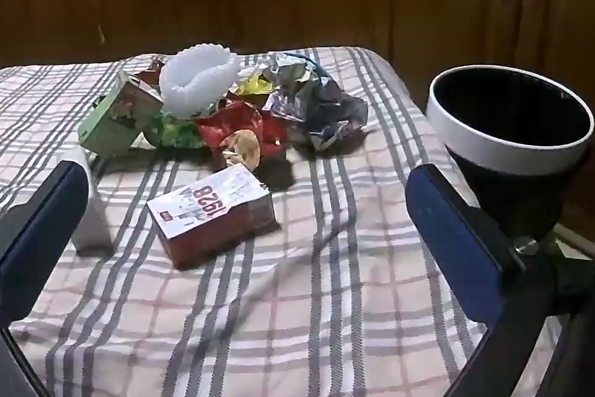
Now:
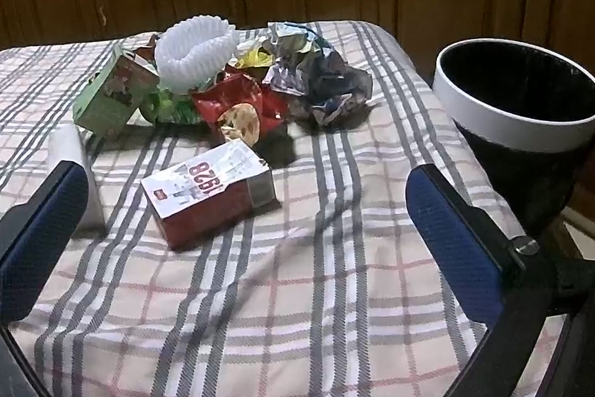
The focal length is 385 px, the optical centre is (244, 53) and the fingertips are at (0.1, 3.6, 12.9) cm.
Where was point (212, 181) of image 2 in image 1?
[215, 204]
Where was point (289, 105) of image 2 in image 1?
[288, 130]
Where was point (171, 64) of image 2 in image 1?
[176, 91]
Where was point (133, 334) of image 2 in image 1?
[141, 347]
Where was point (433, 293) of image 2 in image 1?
[424, 308]
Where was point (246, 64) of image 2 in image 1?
[246, 91]
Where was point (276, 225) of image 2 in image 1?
[276, 245]
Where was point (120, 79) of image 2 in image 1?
[125, 104]
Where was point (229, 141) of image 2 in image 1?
[230, 165]
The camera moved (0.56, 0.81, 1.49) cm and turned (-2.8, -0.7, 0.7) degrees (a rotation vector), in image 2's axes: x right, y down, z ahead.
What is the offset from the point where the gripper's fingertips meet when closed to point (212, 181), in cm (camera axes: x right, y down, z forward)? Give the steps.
Match in image 1: (215, 204)
Lens distortion: too large to triangulate
Depth ≈ 25.0 cm
Right of the camera ≈ -2.2 cm
Down from the camera ≈ 8.7 cm
Offset = (right, down, depth) − fingertips = (-2.2, 8.7, 25.0) − (0.1, 3.6, 12.9) = (-2.3, 5.1, 12.1) cm
Between the fingers? no
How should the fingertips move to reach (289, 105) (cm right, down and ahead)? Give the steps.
Match in image 1: (288, 130)
Lens distortion: small
Corrected for the turn = (288, 130) rotated by (2.8, 0.7, -0.7) degrees = (293, 110)
Disparity in y = 110 − 105 = 5 px, too small to triangulate
Depth ≈ 33.2 cm
Right of the camera = (x − centre x) × depth ÷ focal length = (289 − 244) × 33.2 ÷ 385 = 3.9 cm
Down from the camera = (y − centre y) × depth ÷ focal length = (105 − 53) × 33.2 ÷ 385 = 4.5 cm
Offset = (right, down, depth) − fingertips = (3.9, 4.5, 33.2) − (0.1, 3.6, 12.9) = (3.8, 0.9, 20.3) cm
Between the fingers? no
